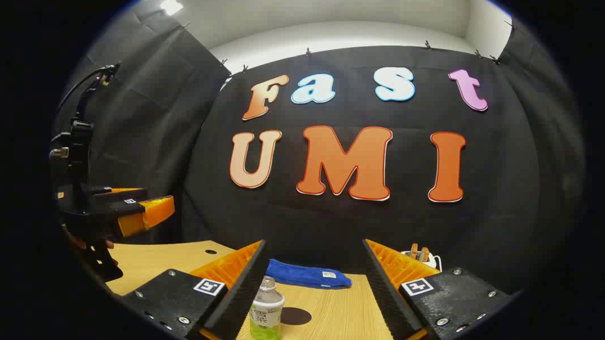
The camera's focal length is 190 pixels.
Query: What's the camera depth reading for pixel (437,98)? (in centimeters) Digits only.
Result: 54.8
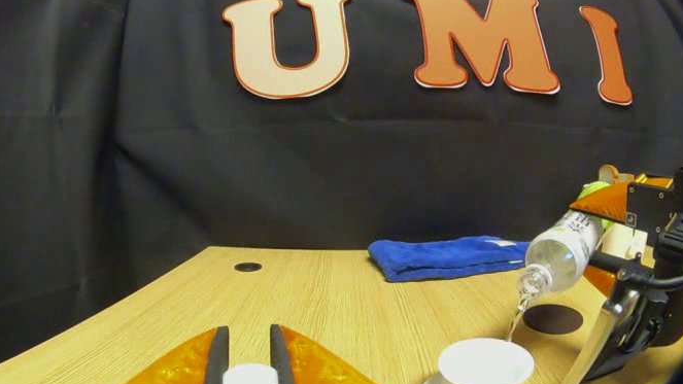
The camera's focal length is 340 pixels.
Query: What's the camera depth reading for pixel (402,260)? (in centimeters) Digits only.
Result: 63.3
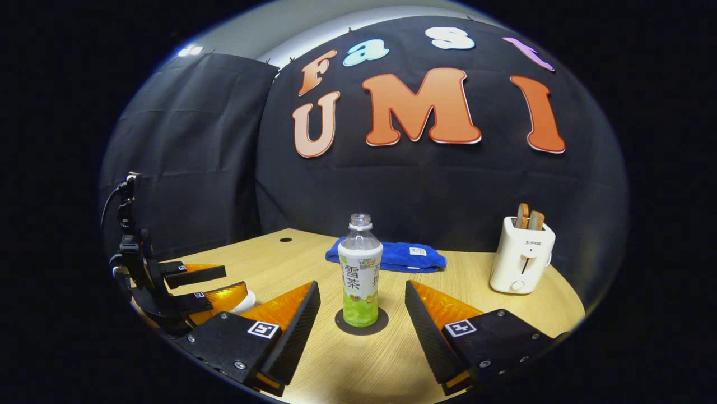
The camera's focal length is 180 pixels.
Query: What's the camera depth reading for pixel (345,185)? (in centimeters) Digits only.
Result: 63.5
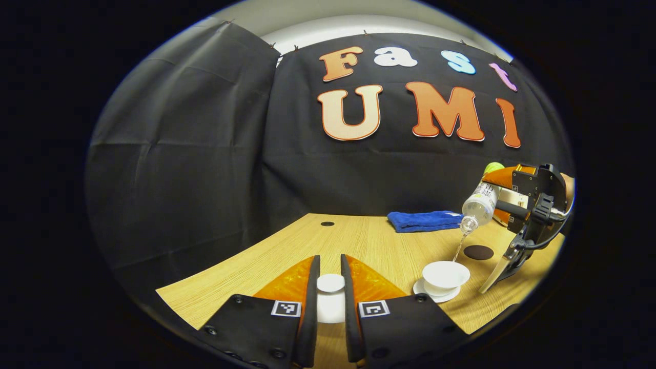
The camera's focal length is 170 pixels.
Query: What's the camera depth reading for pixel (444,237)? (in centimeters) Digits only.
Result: 45.2
